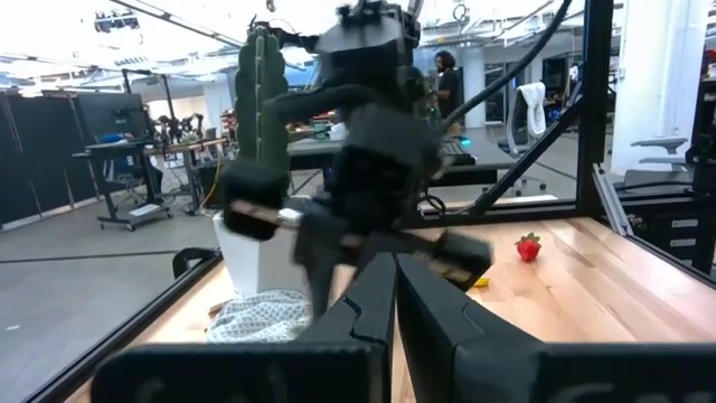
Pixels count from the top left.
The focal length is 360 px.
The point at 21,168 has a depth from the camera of 136.1 in.
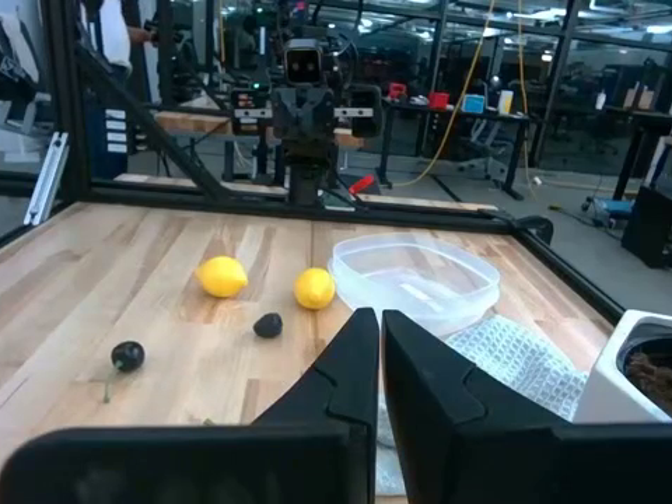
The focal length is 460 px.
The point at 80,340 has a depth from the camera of 15.7 in.
